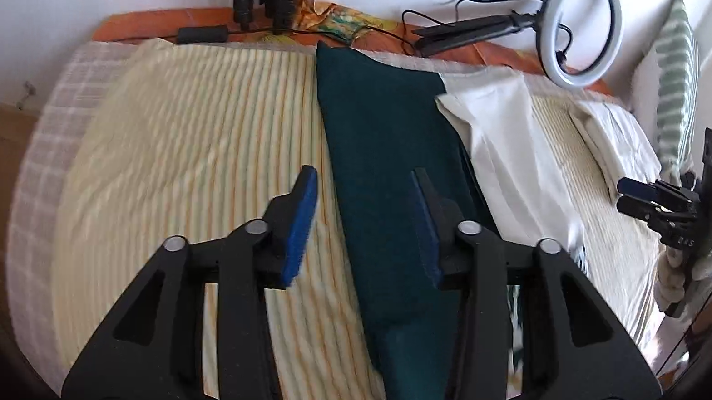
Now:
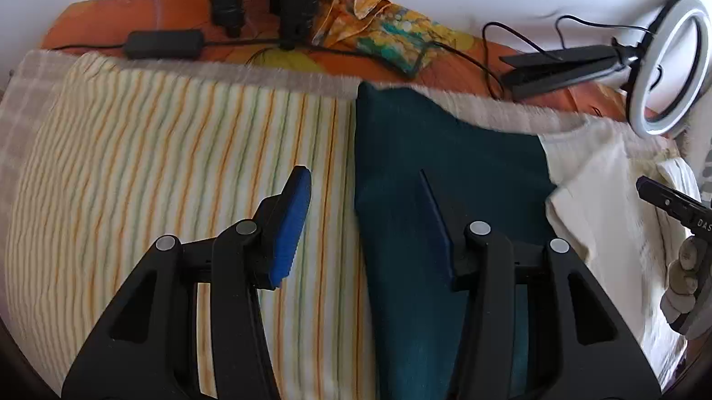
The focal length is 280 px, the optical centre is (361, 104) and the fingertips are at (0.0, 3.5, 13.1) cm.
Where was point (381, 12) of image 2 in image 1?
[331, 11]
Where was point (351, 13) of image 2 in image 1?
[313, 12]
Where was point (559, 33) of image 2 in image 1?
[456, 12]
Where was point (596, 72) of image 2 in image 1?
[487, 34]
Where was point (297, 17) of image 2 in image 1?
[283, 14]
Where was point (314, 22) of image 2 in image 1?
[293, 17]
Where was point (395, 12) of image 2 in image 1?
[340, 10]
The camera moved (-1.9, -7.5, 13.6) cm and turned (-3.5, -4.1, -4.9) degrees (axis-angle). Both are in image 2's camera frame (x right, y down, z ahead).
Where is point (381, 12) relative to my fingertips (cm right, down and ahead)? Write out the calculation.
Same point in image 1: (331, 11)
Lens distortion: too large to triangulate
Depth by eye ≈ 21.5 cm
Right of the camera ≈ 1.6 cm
Down from the camera ≈ -7.4 cm
Offset = (right, down, depth) − fingertips = (1.6, -7.4, 21.5) − (0.0, 3.5, 13.1) = (1.6, -10.9, 8.4) cm
If I closed now, would that point be between the fingertips? no
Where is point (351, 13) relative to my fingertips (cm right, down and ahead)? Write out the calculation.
Same point in image 1: (313, 12)
Lens distortion: too large to triangulate
Depth by eye ≈ 19.9 cm
Right of the camera ≈ -0.7 cm
Down from the camera ≈ -6.7 cm
Offset = (right, down, depth) − fingertips = (-0.7, -6.7, 19.9) − (0.0, 3.5, 13.1) = (-0.7, -10.2, 6.8) cm
If I closed now, would that point be between the fingertips? no
